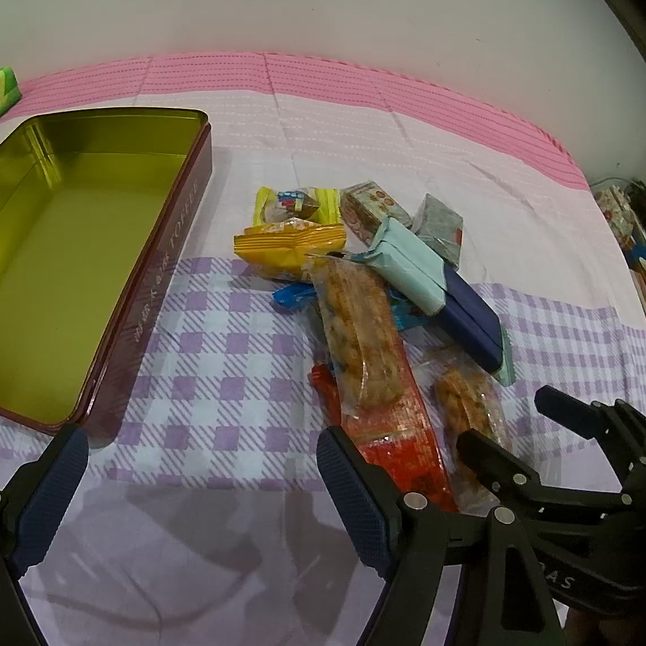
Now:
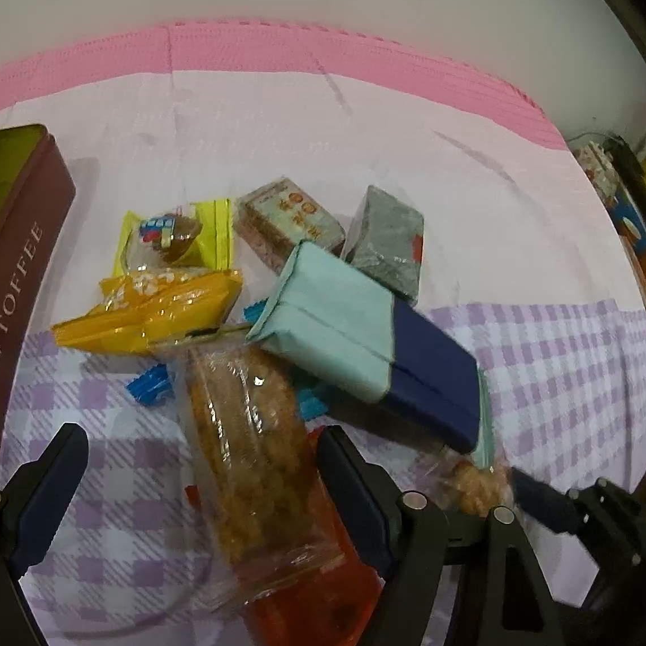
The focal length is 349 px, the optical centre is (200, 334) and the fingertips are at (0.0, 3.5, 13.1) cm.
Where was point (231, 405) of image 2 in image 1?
[356, 296]
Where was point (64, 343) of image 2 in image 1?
[239, 252]
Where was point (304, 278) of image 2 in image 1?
[393, 232]
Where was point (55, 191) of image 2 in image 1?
[206, 163]
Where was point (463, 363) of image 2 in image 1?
[490, 313]
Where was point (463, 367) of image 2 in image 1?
[490, 315]
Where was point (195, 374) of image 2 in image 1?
[336, 272]
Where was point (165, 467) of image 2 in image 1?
[294, 356]
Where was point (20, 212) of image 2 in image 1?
[191, 169]
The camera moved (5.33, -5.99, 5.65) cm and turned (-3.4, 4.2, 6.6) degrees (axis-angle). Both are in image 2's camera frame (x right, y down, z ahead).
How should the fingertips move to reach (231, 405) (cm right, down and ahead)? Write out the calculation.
In image 1: (356, 296)
Lens distortion: small
Without the rotation = (356, 296) rotated by (3.4, -4.2, -6.6) degrees = (321, 260)
Shift in y = 260 - 405 = -145 px
Pixels from centre = 260 - 334 = -74 px
Depth = (focal length · move down - pixels from centre · move ahead) / shift = (349 · (-5.99) - (-74) · 5.65) / (-145) = (-2090.51 - (-418.1)) / (-145) = -1672.41 / (-145) = 11.5 cm
Right of the camera = (x - centre x) · depth / focal length = (231 - 200) · 11.5 / 349 = 1.0 cm
Down from the camera = (y - centre y) · depth / focal length = (405 - 334) · 11.5 / 349 = 2.3 cm
Offset = (right, down, depth) - fingertips = (1.0, 2.3, 11.5) - (0.0, 3.5, 13.1) = (1.0, -1.2, -1.6) cm
Would the fingertips close on that exact spot? maybe
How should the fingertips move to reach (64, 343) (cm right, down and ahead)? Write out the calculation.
In image 1: (239, 252)
Lens distortion: small
Without the rotation = (239, 252) rotated by (3.4, -4.2, -6.6) degrees = (203, 228)
Shift in x = 203 - 64 = 139 px
Pixels from centre = 203 - 200 = 3 px
Depth = (focal length · move right - pixels from centre · move ahead) / shift = (349 · 5.33 - 3 · 5.65) / 139 = (1860.17 - 16.95) / 139 = 1843.22 / 139 = 13.3 cm
Right of the camera ≈ -5.4 cm
Down from the camera ≈ 0.3 cm
Offset = (right, down, depth) - fingertips = (-5.4, 0.3, 13.3) - (0.0, 3.5, 13.1) = (-5.4, -3.2, 0.2) cm
Would the fingertips close on that exact spot? no
